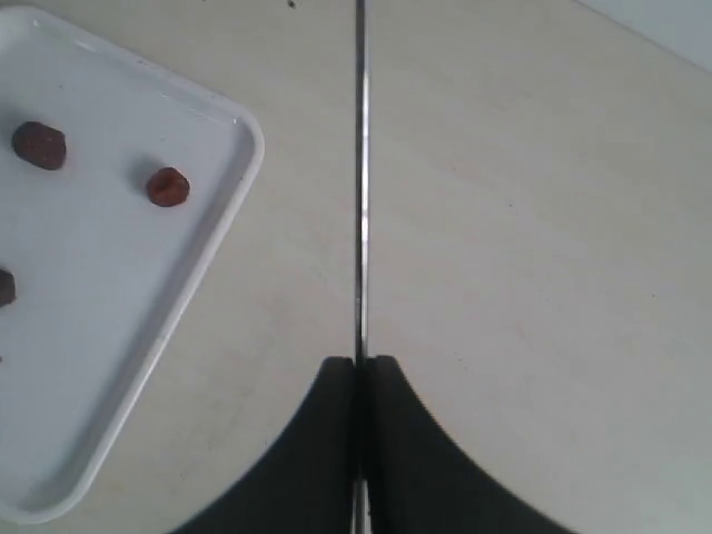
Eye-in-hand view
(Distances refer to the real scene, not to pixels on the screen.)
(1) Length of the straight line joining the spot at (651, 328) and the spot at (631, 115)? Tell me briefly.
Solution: Best guess: 5.5 inches.
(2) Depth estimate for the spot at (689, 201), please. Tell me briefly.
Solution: Estimated at 14.1 inches.
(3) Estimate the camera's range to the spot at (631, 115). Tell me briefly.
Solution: Approximately 14.4 inches.
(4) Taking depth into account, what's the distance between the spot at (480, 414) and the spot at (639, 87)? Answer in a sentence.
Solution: I'd say 9.4 inches.
